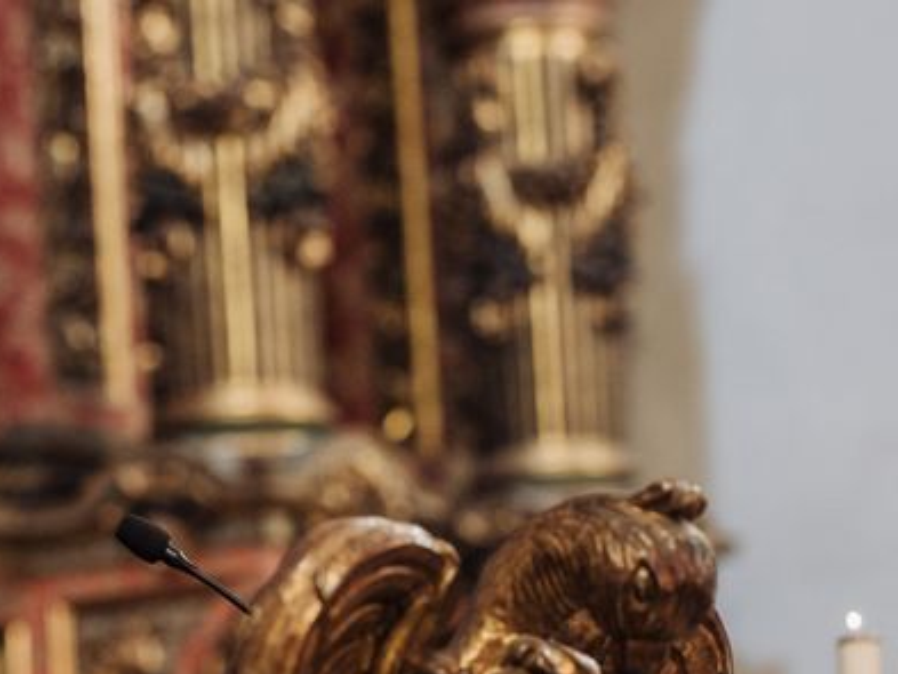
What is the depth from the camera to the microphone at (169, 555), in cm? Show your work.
Edges: (114, 532), (251, 607)
Physical size across the view ≈ 12.0 cm
Apparent size = √((251 - 114)² + (607 - 532)²) = 156 px
Focal length ≈ 6640 px
Depth = focal length · physical size / apparent size = 6640 · 12.0 / 156 = 510.8 cm
